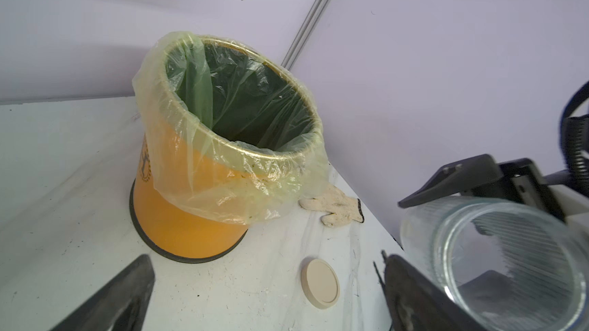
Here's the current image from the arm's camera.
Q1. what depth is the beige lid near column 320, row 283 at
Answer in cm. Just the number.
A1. 45.7

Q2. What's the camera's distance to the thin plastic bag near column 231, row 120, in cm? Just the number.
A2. 46.0

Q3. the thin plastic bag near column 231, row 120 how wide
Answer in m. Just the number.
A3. 0.233

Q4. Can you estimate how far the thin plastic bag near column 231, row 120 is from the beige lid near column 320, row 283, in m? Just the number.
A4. 0.352

